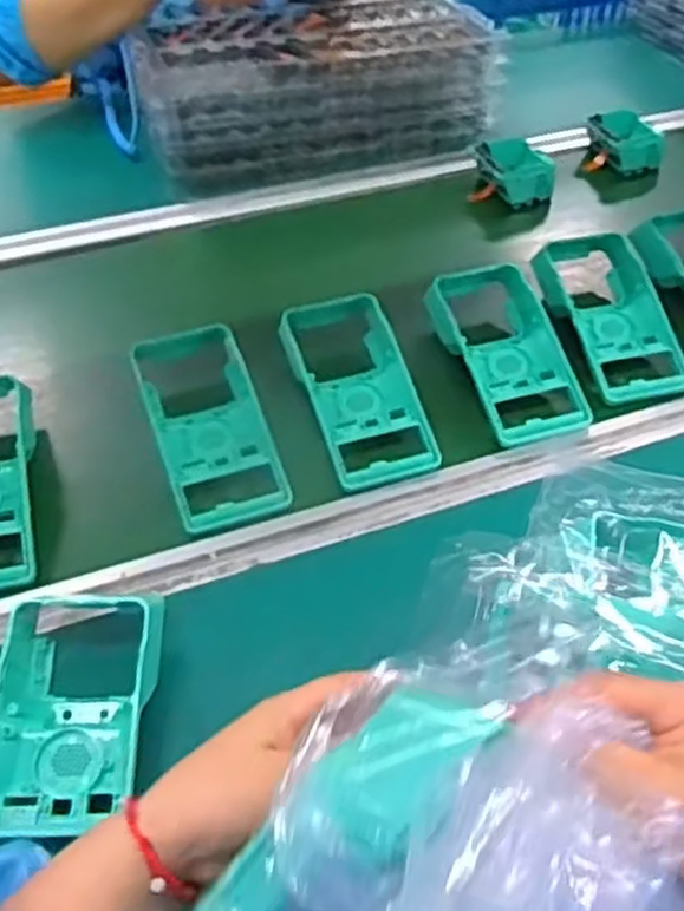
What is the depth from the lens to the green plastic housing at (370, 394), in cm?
68.8
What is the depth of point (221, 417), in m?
0.648
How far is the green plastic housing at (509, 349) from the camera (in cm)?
71.7
